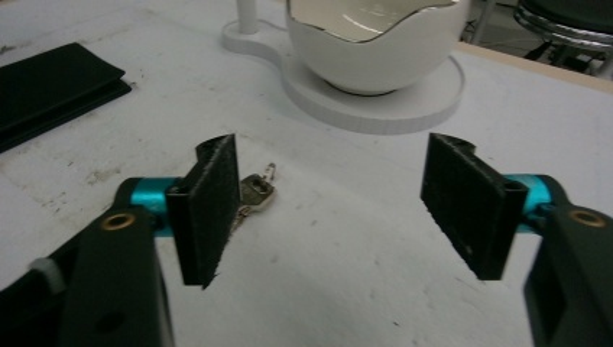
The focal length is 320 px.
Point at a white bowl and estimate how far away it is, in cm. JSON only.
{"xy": [370, 44], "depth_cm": 19.8}
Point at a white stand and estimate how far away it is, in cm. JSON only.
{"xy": [414, 109], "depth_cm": 24.9}
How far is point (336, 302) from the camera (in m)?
0.16
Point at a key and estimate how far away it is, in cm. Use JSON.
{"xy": [258, 191], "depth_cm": 19.6}
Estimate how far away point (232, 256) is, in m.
0.17
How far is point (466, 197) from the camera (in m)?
0.09
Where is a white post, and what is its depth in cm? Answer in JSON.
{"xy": [246, 28], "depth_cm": 33.2}
